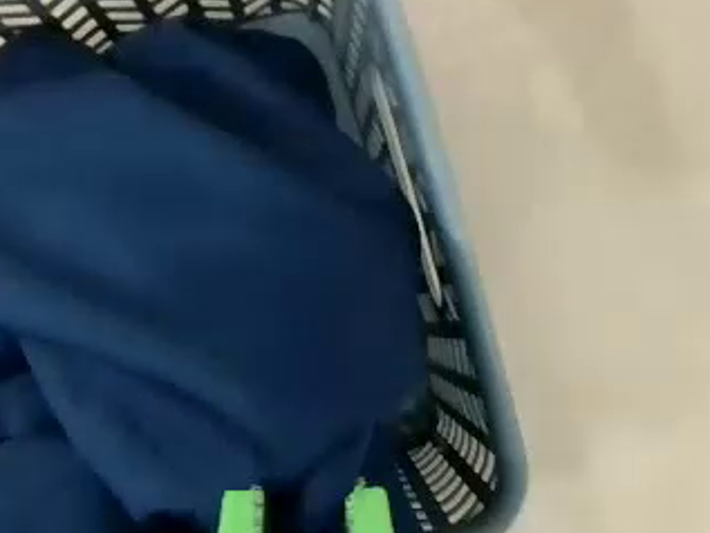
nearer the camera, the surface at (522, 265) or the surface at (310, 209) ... surface at (310, 209)
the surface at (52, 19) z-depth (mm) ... 292
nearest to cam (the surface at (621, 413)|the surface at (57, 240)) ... surface at (57, 240)
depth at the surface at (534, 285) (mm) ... 346
